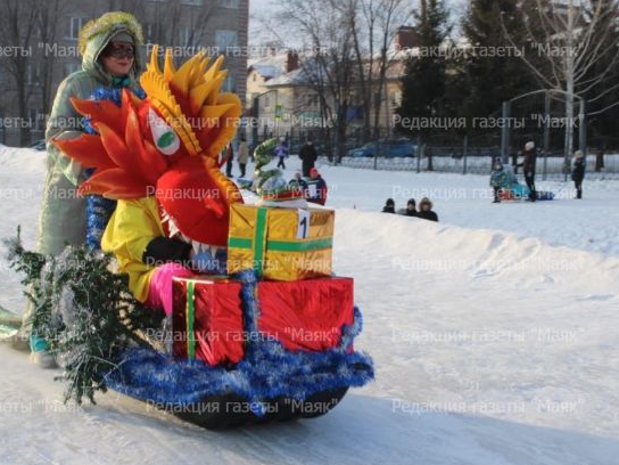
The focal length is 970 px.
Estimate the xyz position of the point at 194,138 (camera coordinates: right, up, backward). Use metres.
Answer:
(-0.72, 0.59, -6.09)

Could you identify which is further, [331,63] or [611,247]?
[331,63]

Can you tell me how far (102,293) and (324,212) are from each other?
57.8 inches

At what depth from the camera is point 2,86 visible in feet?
180

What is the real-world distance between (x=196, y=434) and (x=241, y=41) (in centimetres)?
5364

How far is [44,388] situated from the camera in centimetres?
669

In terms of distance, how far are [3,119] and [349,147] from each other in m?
19.8

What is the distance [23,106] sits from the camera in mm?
48568

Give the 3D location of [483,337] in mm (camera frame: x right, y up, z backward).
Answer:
(1628, -988, -9123)

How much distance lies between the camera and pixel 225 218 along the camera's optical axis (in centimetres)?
586

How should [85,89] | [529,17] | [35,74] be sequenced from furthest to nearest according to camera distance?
1. [35,74]
2. [529,17]
3. [85,89]

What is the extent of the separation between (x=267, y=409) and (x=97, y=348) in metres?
1.15

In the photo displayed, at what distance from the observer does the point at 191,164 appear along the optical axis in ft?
19.8

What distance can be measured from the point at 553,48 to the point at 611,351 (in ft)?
107

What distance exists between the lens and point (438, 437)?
6.16 metres

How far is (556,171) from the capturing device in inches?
1445

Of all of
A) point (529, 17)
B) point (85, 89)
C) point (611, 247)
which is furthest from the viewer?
point (529, 17)

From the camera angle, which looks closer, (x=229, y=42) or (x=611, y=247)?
(x=611, y=247)

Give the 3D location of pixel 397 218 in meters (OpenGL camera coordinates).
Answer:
(1.41, 0.23, -15.54)

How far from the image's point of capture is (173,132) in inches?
238

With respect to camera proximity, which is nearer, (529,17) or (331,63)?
(529,17)

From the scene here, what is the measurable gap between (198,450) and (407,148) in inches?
1495

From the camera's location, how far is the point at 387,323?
31.9 ft
